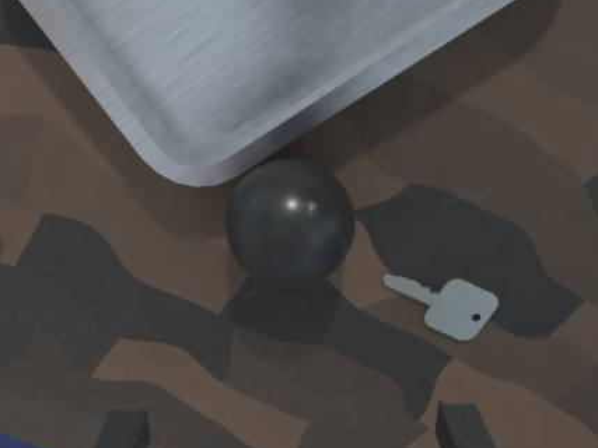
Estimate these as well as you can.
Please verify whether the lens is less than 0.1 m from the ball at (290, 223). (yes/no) no
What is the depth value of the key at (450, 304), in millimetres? 253 mm
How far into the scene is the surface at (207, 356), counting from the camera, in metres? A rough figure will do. 0.27 m
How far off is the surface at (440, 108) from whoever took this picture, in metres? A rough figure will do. 0.22 m
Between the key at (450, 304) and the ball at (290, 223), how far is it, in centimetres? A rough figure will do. 10 cm
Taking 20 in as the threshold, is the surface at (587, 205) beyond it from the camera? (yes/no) no
